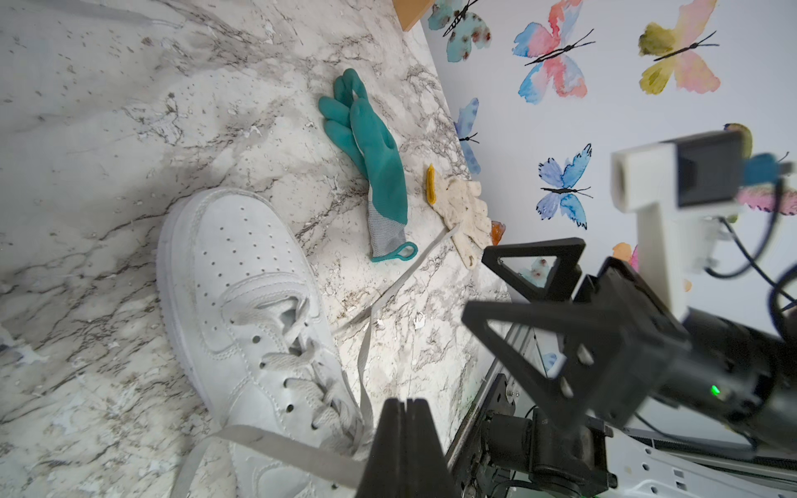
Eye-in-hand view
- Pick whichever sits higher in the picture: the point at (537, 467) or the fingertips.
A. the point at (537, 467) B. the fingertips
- B.
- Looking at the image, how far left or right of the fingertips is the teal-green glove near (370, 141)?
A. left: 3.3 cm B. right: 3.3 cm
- A.
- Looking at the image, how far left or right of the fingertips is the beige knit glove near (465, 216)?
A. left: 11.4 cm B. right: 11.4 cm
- B.
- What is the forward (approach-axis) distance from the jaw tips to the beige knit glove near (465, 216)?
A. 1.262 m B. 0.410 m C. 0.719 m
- B.
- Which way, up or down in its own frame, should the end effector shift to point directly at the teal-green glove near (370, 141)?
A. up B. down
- A.
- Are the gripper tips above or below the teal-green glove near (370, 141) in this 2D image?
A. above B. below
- B.
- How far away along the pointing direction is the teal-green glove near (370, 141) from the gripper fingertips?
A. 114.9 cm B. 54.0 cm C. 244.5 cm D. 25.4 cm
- D.
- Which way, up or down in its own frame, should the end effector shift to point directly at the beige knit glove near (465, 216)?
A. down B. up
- A.
